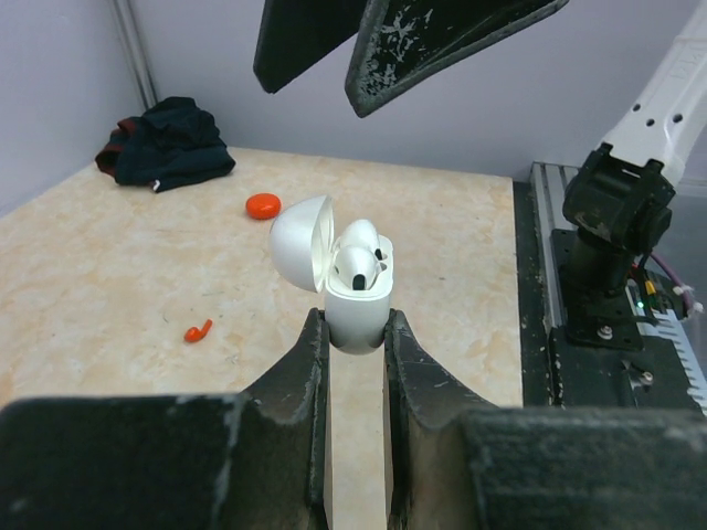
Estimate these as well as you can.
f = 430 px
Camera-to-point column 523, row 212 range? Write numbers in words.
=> Sixty-three centimetres.
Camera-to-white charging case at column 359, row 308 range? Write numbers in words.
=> Twelve centimetres.
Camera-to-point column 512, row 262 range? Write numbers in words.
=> Fifty-three centimetres.
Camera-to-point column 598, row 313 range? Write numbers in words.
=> Forty-four centimetres.
